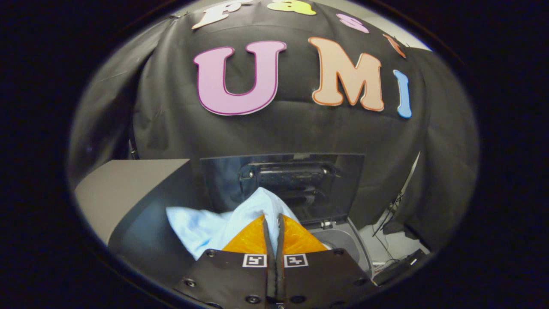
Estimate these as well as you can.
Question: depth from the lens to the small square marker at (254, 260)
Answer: The small square marker at (254, 260) has a depth from the camera of 5.8 cm.

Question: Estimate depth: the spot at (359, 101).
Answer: The distance between the camera and the spot at (359, 101) comes out to 39.2 cm.

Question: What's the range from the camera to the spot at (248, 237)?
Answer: The picture puts the spot at (248, 237) at a depth of 9.1 cm.

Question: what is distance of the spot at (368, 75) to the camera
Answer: In this image, the depth of the spot at (368, 75) is roughly 33.8 cm.

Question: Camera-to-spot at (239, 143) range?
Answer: Seen from the camera, the spot at (239, 143) lies at a depth of 45.1 cm.

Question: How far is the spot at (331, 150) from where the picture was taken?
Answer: In this image, the depth of the spot at (331, 150) is roughly 47.1 cm.

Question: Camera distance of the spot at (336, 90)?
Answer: The estimated depth of the spot at (336, 90) from the camera is 37.5 cm.

